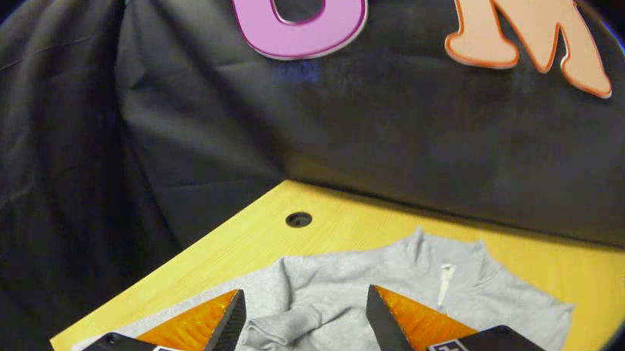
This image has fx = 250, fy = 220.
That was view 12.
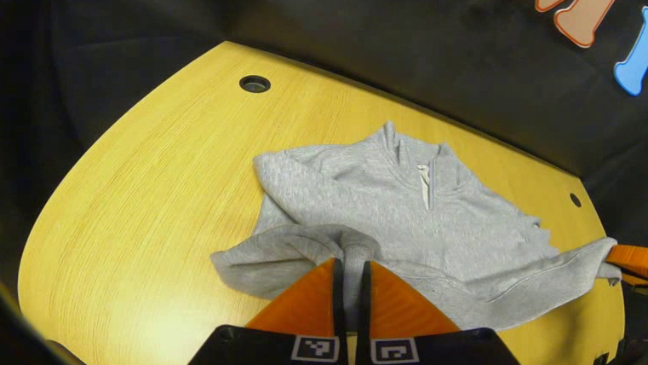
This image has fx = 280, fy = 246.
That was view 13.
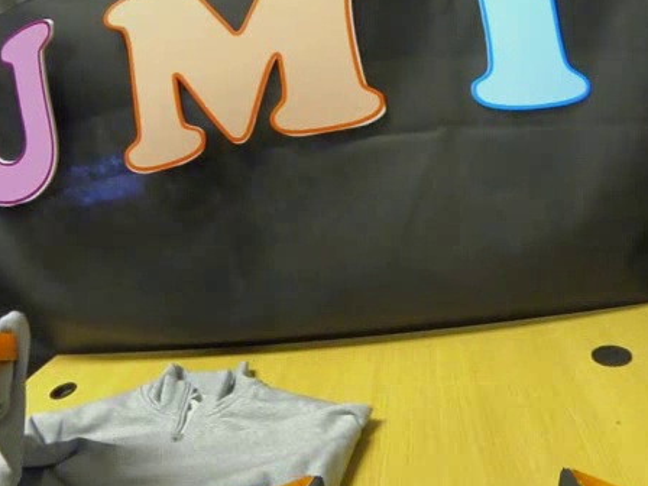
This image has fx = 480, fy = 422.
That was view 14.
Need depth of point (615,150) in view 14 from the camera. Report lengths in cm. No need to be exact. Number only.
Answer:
57
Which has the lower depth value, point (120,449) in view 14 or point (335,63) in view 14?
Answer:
point (120,449) in view 14
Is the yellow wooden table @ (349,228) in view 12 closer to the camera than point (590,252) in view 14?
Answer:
yes
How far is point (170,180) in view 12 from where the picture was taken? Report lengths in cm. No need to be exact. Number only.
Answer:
64
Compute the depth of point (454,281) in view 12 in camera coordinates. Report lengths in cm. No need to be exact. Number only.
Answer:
28
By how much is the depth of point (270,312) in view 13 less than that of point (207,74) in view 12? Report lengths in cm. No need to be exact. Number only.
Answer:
39
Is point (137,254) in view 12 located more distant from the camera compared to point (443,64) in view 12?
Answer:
yes
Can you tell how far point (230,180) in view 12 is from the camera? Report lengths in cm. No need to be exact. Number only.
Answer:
61
